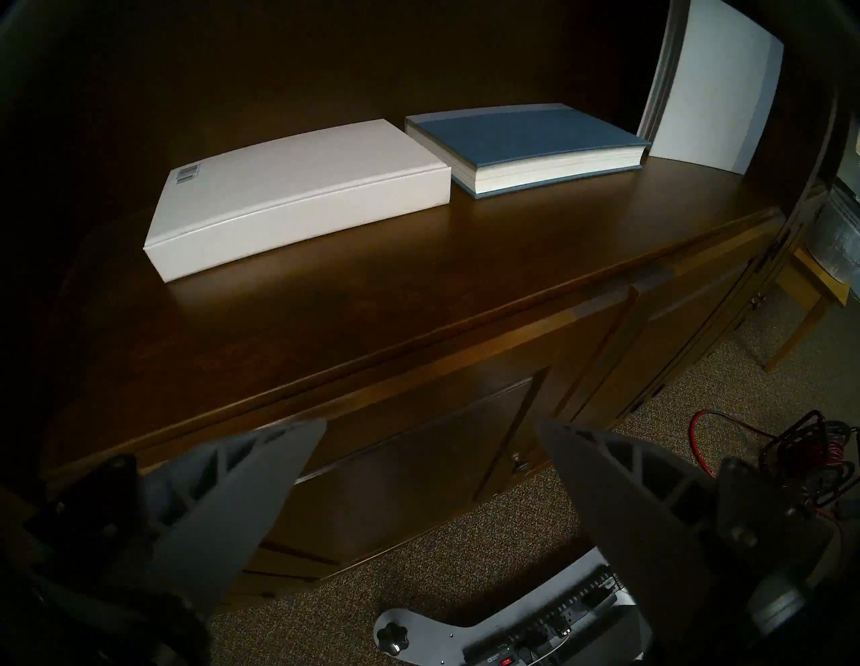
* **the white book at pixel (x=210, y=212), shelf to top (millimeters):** 35
